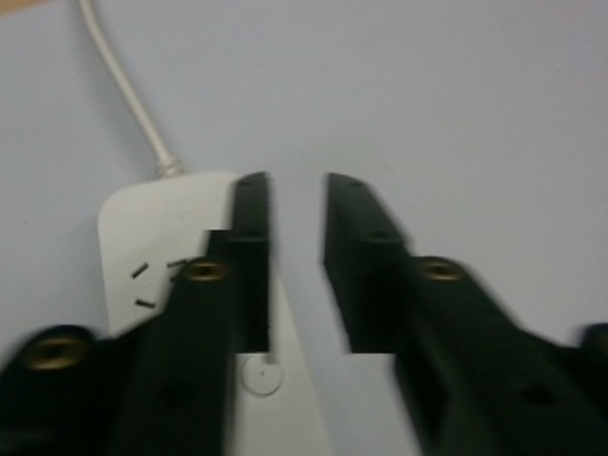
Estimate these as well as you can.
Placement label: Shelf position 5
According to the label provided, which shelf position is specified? Shelf position 5.
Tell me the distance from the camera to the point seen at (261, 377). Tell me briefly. It's about 0.146 m away.
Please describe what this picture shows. A black two-fingered gripper is positioned above a white power strip with a white cord, which lies on a plain, light bluish-grey surface.
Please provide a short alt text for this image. Dark gripper jaws over a white power strip on a pale surface.
